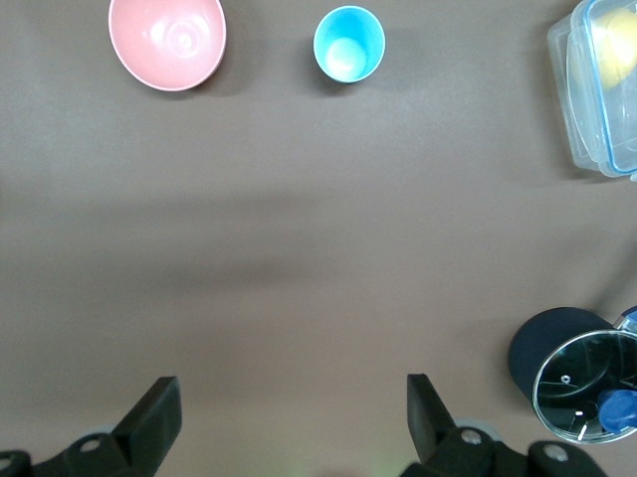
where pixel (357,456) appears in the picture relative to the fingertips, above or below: Below.
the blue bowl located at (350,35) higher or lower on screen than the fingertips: Higher.
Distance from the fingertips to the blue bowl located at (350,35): 44 cm.
